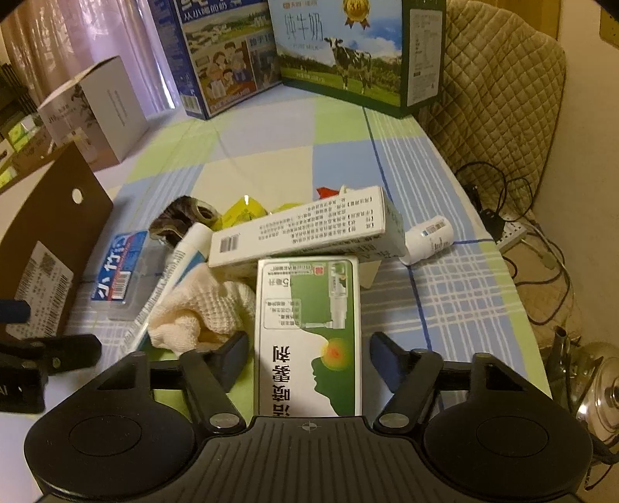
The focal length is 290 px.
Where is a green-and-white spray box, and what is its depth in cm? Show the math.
Position in the image: (309, 321)
Edges: (255, 337), (360, 335)
Span in the image = sqrt((360 - 255)^2 + (337 - 335)^2) = 105 px
Physical span ≈ 5.5 cm
Depth = focal length * physical span / span in the image = 290 * 5.5 / 105 = 15.2 cm
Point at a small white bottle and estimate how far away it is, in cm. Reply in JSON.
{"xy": [427, 238], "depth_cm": 21.0}
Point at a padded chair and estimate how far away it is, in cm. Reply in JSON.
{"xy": [499, 89], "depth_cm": 42.9}
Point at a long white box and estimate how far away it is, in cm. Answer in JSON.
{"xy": [305, 228], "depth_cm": 15.5}
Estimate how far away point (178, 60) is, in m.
0.355
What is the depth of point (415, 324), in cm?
19.6
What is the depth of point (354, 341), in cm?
14.3
